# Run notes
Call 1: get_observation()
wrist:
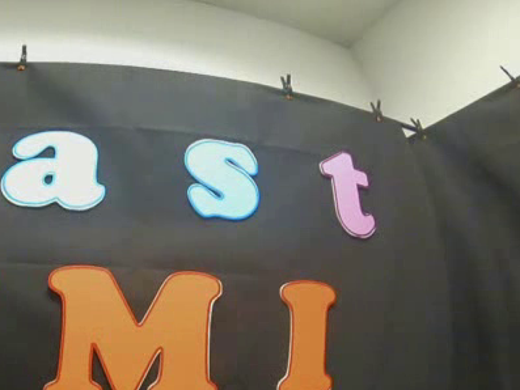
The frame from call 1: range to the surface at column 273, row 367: 844 mm
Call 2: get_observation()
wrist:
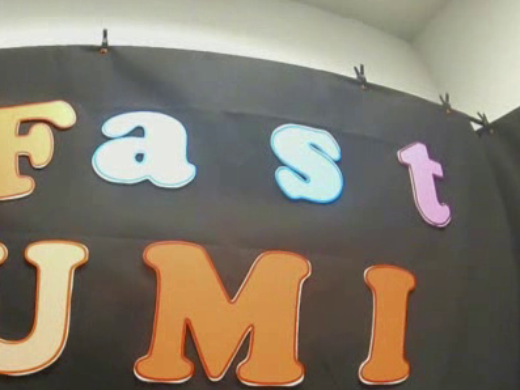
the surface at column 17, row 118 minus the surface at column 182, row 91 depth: -168 mm
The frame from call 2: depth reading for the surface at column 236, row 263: 871 mm
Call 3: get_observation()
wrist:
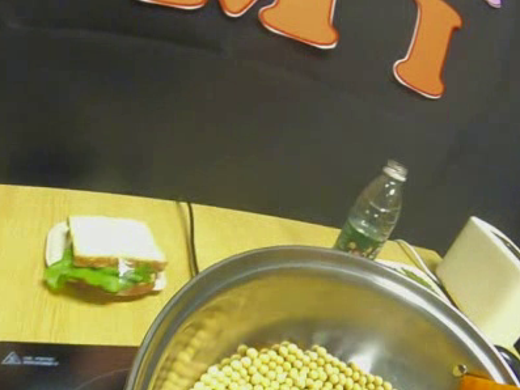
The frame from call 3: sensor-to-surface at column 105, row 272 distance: 432 mm
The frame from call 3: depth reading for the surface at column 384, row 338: 311 mm
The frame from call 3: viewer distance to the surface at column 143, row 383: 137 mm
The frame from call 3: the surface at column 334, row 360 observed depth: 295 mm
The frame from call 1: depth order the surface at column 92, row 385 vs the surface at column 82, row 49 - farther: the surface at column 82, row 49
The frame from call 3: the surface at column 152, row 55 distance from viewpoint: 644 mm
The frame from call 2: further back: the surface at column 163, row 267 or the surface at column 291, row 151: the surface at column 291, row 151
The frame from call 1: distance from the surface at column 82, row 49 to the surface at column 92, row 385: 1195 mm
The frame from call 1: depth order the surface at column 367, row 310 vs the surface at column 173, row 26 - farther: the surface at column 173, row 26
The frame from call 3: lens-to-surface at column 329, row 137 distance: 753 mm
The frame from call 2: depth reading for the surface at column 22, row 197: 789 mm
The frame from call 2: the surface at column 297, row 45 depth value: 1458 mm
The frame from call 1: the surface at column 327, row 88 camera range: 1759 mm
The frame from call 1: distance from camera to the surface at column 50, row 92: 940 mm
